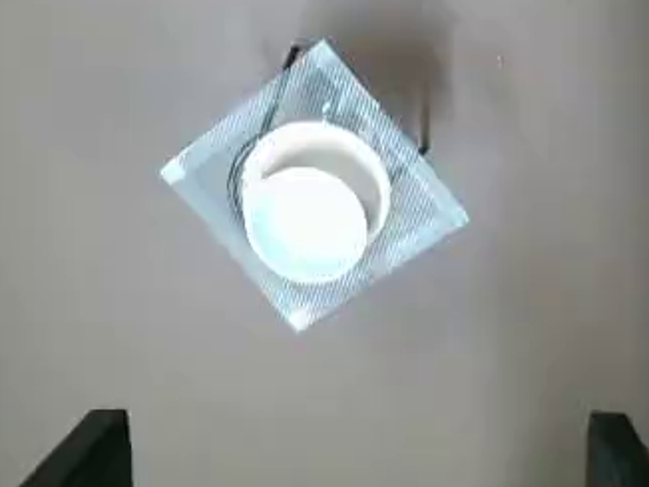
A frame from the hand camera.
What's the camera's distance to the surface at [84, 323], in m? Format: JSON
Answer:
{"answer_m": 0.660}
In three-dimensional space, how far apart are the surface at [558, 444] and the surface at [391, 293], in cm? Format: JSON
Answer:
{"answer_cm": 18.9}
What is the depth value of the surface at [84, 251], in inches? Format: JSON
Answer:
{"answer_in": 24.8}
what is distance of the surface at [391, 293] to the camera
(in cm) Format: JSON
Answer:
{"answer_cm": 59.7}
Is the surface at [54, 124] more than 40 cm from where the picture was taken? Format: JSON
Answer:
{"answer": true}
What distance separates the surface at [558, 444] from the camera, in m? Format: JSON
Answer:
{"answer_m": 0.627}
